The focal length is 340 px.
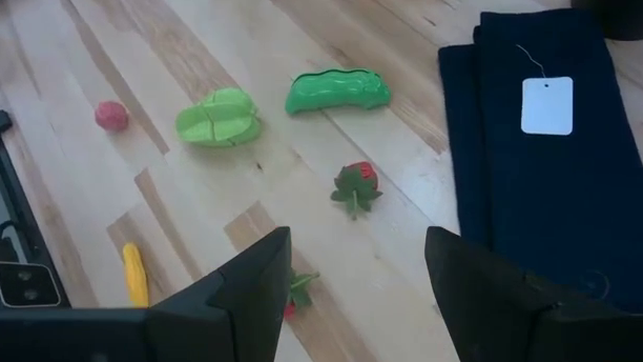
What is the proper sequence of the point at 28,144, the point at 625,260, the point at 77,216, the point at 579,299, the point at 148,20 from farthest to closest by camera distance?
the point at 148,20 > the point at 28,144 > the point at 77,216 > the point at 625,260 > the point at 579,299

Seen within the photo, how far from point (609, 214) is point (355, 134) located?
0.641 ft

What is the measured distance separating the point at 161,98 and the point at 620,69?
0.421m

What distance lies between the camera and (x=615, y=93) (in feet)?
0.851

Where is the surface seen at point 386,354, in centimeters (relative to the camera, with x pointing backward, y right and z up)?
(-23.9, 4.6, -12.1)

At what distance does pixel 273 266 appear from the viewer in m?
0.082

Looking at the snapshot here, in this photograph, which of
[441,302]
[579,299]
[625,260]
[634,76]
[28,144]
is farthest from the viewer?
[28,144]

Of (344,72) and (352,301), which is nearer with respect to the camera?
(352,301)

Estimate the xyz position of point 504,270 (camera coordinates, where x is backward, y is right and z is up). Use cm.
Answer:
(-7.3, 4.0, -1.9)

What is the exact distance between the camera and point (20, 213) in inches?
13.19

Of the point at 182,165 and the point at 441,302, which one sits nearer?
the point at 441,302

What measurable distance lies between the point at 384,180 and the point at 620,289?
17.2 centimetres

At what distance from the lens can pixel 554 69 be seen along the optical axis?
27.5cm

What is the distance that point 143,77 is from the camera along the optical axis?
0.369m

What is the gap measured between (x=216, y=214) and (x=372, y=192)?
0.137 m

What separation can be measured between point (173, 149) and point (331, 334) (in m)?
0.220

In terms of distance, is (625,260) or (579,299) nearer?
(579,299)

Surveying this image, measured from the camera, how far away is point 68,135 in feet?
1.179

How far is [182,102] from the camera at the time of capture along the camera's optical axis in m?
0.348

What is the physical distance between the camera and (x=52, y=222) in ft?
1.067

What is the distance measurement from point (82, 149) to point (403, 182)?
319mm

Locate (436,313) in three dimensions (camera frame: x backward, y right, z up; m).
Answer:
(-0.242, 0.082, -0.094)

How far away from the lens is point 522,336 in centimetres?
6.1
